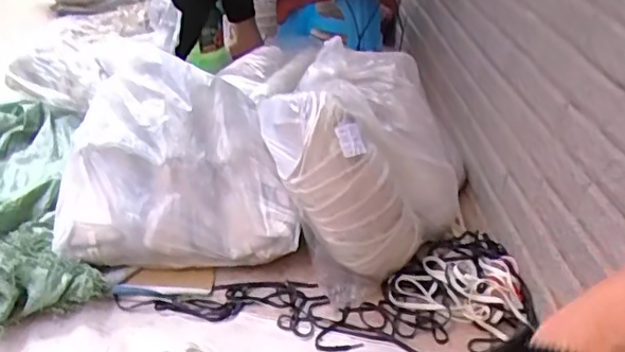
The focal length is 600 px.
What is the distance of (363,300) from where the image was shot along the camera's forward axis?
3.314 feet

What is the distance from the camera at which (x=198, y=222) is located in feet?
3.389

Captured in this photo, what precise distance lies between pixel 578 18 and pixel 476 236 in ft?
1.413

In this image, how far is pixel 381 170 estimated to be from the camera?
0.977 meters

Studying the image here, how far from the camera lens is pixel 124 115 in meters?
1.092

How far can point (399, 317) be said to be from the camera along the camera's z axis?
0.974 metres

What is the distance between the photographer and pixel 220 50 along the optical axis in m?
1.858

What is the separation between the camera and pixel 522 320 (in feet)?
3.230

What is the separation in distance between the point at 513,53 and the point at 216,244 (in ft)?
2.216

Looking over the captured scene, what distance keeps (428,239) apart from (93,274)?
0.592 meters

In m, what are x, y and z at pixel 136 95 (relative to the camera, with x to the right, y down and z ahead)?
(-0.326, -0.148, 1.113)

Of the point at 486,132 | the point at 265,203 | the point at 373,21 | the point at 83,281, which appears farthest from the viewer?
the point at 373,21

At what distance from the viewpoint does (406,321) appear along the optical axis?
969 millimetres

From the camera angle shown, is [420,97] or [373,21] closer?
[420,97]

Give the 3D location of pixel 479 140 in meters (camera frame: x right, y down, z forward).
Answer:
(0.353, -0.075, 1.274)

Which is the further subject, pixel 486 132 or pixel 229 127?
pixel 486 132

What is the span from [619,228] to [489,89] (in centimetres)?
54.5

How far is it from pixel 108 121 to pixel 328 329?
0.538 meters

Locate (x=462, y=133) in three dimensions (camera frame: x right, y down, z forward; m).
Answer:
(0.344, -0.098, 1.381)

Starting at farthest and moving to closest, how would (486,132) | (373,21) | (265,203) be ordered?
(373,21)
(486,132)
(265,203)

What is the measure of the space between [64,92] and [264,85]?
1.827 feet

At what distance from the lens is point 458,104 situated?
1.483 metres

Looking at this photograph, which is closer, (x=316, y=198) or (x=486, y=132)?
(x=316, y=198)
